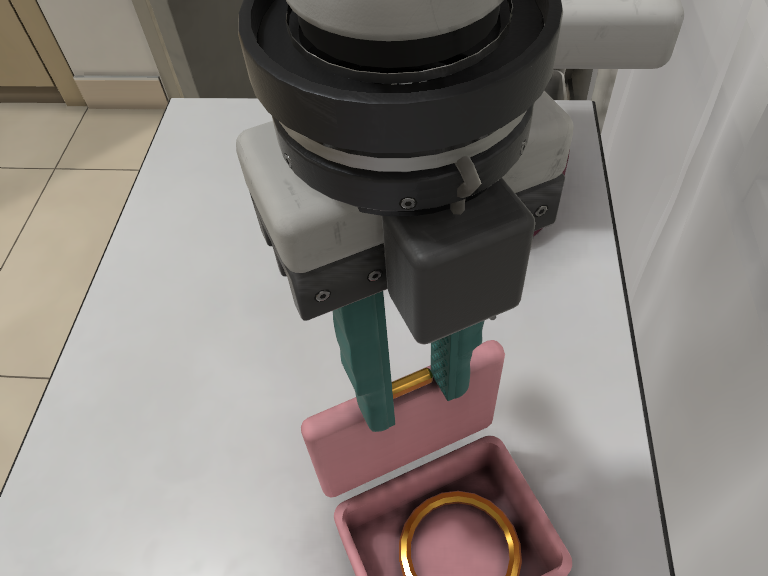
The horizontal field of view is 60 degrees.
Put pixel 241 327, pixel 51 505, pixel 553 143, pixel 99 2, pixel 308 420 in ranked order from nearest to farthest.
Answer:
pixel 553 143 < pixel 308 420 < pixel 51 505 < pixel 241 327 < pixel 99 2

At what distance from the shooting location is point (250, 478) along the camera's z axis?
403mm

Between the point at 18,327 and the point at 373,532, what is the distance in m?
1.29

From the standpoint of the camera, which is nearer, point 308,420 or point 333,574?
point 308,420

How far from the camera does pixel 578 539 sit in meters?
0.37

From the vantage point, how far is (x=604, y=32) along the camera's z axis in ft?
1.19

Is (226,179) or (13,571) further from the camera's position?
(226,179)

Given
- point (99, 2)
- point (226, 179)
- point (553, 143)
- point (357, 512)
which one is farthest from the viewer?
point (99, 2)

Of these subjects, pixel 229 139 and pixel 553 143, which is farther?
pixel 229 139

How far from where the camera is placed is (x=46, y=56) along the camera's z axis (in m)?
1.73

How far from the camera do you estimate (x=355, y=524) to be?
1.213 ft

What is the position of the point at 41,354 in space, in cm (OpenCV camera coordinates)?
(-70.5, 13.7, 136.6)

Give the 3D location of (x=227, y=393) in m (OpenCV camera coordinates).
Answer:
(-0.103, 0.070, 0.438)

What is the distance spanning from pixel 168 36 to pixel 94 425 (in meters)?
0.55

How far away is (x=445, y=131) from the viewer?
0.422 feet

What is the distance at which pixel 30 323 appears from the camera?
1.42 m

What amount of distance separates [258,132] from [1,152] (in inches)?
74.48

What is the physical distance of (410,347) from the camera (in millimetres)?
452

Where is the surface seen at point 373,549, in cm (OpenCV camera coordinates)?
(-0.6, 14.5, 36.9)

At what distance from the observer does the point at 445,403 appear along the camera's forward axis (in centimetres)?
31.4

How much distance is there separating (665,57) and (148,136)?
1.62 meters

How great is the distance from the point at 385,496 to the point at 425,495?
0.116 ft

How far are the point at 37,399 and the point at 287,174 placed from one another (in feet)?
4.40
